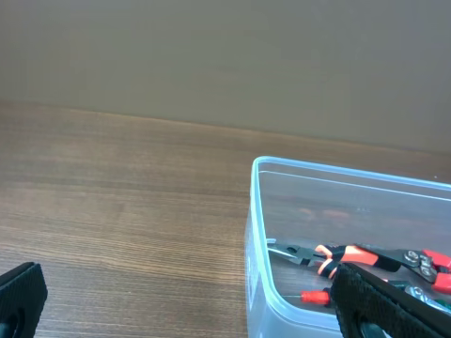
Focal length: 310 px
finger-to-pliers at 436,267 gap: 357 millimetres
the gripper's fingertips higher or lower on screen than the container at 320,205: lower
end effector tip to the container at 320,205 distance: 306 millimetres
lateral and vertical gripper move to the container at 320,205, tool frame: 153 millimetres right, 124 millimetres down
